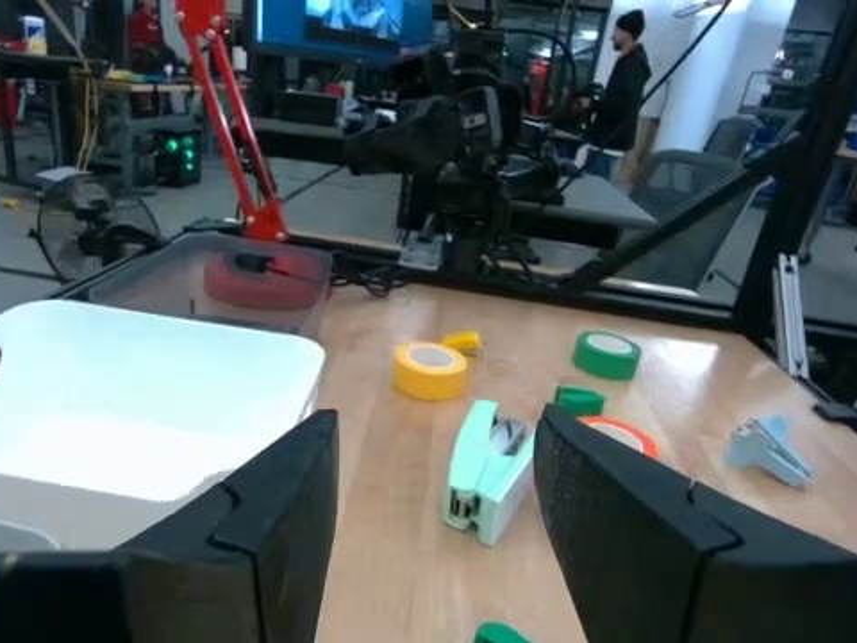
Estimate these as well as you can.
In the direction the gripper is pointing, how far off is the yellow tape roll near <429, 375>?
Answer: 32.9 centimetres
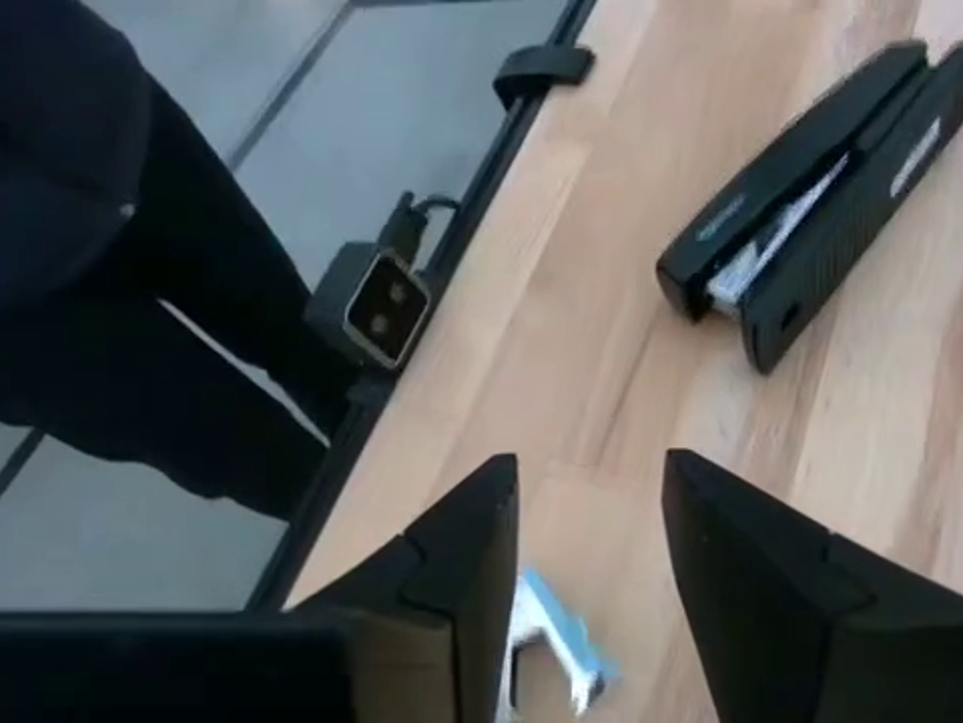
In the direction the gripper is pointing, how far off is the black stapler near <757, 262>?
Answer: 15.5 centimetres
